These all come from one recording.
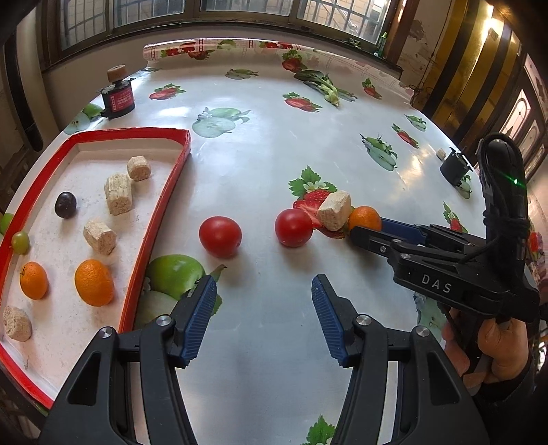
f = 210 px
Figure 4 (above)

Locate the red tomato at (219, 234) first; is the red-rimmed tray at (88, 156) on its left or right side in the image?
left
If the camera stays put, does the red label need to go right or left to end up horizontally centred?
right
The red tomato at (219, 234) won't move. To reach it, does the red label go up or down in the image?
down
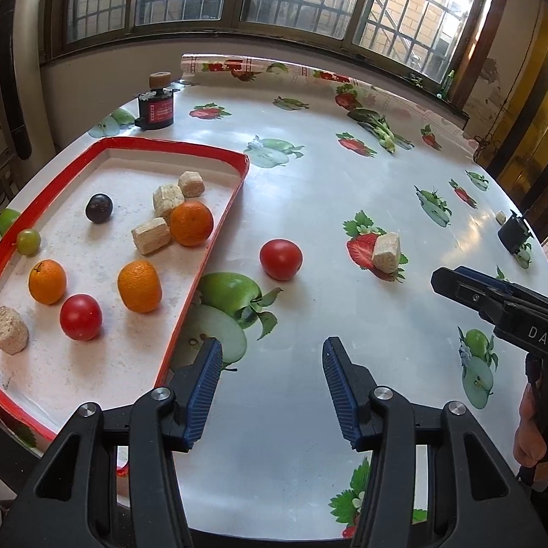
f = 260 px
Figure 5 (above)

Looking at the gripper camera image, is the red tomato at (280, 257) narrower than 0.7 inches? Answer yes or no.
no
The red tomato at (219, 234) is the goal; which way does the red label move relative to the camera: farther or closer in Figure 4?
closer
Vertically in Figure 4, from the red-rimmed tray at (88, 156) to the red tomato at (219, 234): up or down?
down
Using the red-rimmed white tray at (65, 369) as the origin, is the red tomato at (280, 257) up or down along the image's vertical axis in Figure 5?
up
